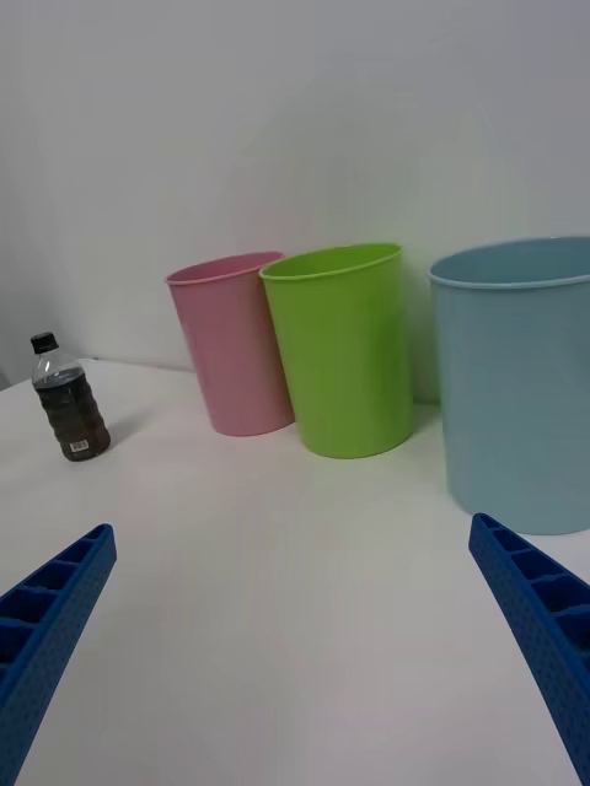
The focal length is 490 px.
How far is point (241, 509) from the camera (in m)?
0.511
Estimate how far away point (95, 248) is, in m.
0.895
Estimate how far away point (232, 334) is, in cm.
57.0
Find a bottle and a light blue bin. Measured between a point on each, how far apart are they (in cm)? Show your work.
Bottle: pixel (69, 400), depth ~ 62.7 cm
Light blue bin: pixel (523, 382), depth ~ 33.5 cm
Difference in the image plane ~ 44.9 cm
Depth difference = 62.7 - 33.5 = 29.2 cm
Distance = sqrt(difference in the image plane**2 + depth difference**2) = sqrt(44.9**2 + 29.2**2) = 53.6 cm
